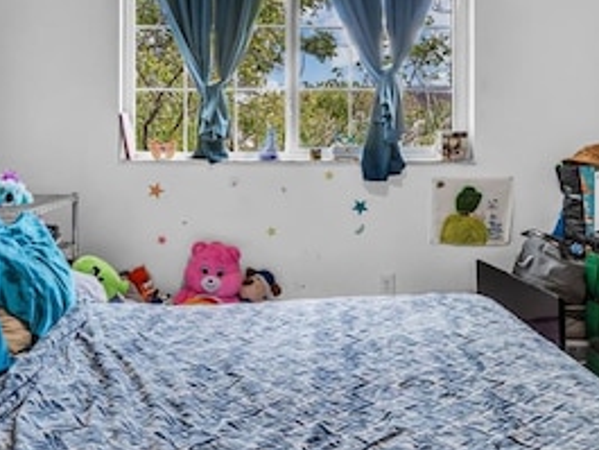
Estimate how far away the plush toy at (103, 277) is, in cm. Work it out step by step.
Opposite edges: (79, 256), (126, 298)
Physical span ≈ 29.7 cm
Apparent span = sqrt((126 - 79)^2 + (298 - 256)^2) = 63 px
Focal length ≈ 720 px
Distance = focal length * physical span / apparent span = 720 * 29.7 / 63 = 339.4 cm
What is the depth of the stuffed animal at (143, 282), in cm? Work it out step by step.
Opposite edges: (122, 296), (166, 296)
Physical span ≈ 22.2 cm
Apparent span = 166 - 122 = 44 px
Distance = focal length * physical span / apparent span = 720 * 22.2 / 44 = 363.3 cm
